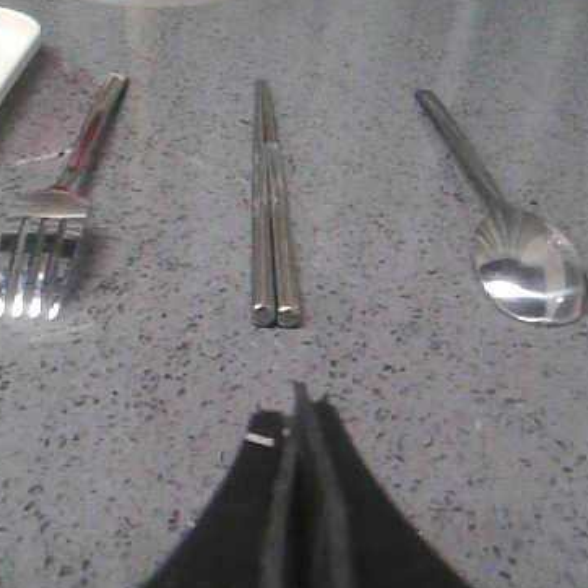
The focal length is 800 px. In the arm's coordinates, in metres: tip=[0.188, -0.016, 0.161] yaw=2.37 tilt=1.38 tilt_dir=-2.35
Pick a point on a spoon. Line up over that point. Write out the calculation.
Spoon: at (507, 228)
Going straight down, the gripper lands: below the picture
Gap right in the picture ≈ 0.080 m
Gap up in the picture ≈ 0.169 m
Picture right, in the arm's axes = (cos(yaw), sin(yaw)) = (cos(2.37), sin(2.37)) = (-0.717, 0.697)
Picture up, in the arm's axes = (-sin(yaw), cos(yaw)) = (-0.697, -0.717)
Move = gap right × picture right + gap up × picture up = 0.080 × (-0.717, 0.697) + 0.169 × (-0.697, -0.717) = (-0.175, -0.065) m
Target = tip + move = (0.188, -0.016) + (-0.175, -0.065) = (0.013, -0.081) m
Length of the move = √((-0.175)² + (-0.065)²) = 0.187 m
Lined up already (within 0.02 m)? 0.187 ≥ 0.02, so no
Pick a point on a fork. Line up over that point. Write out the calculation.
Fork: at (62, 205)
Going straight down, the gripper lands: below the picture
Gap right in the picture ≈ -0.072 m
Gap up in the picture ≈ 0.138 m
Picture right, in the arm's axes = (cos(yaw), sin(yaw)) = (cos(2.37), sin(2.37)) = (-0.717, 0.697)
Picture up, in the arm's axes = (-sin(yaw), cos(yaw)) = (-0.697, -0.717)
Move = gap right × picture right + gap up × picture up = -0.072 × (-0.717, 0.697) + 0.138 × (-0.697, -0.717) = (-0.045, -0.149) m
Target = tip + move = (0.188, -0.016) + (-0.045, -0.149) = (0.143, -0.165) m
Length of the move = √((-0.045)² + (-0.149)²) = 0.156 m
Lined up already (within 0.02 m)? 0.156 ≥ 0.02, so no
